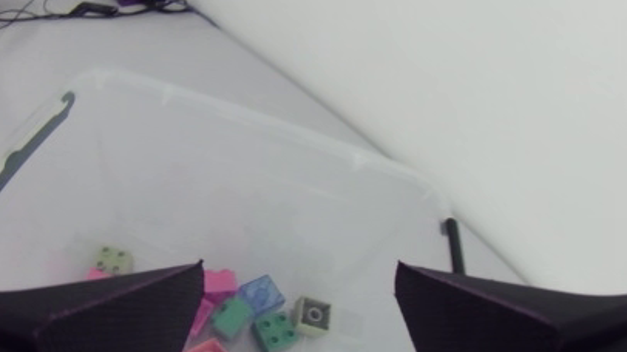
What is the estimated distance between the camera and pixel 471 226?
0.52 meters

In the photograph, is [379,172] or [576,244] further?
[576,244]

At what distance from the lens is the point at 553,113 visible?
376 millimetres

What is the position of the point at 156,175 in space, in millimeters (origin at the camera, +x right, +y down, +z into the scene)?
(-139, -1, 291)

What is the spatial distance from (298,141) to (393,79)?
1.058 ft

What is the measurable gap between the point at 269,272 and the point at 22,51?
1.975ft

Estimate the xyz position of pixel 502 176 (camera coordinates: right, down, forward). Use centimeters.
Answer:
(27.4, 0.0, 45.8)

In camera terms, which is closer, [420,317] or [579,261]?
[420,317]

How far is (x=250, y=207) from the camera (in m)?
0.30

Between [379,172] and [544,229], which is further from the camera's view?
[544,229]

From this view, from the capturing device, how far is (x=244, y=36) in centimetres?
67.3

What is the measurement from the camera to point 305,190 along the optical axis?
0.890 feet

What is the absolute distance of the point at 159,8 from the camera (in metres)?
0.68

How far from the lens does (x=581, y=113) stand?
34.9cm

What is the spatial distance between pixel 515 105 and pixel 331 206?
313 millimetres

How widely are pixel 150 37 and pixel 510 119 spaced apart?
641 mm

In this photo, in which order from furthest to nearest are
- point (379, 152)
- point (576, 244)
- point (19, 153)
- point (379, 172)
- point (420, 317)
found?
point (379, 152) → point (576, 244) → point (379, 172) → point (19, 153) → point (420, 317)

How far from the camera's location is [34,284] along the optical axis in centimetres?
24.3

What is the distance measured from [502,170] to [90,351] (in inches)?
20.26

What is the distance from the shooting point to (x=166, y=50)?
1.900 feet

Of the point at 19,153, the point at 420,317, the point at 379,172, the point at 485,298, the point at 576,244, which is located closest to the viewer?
the point at 485,298

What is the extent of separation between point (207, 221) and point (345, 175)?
14.8cm

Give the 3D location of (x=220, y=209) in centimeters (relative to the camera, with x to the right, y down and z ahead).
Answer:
(-8.4, 3.0, 30.8)
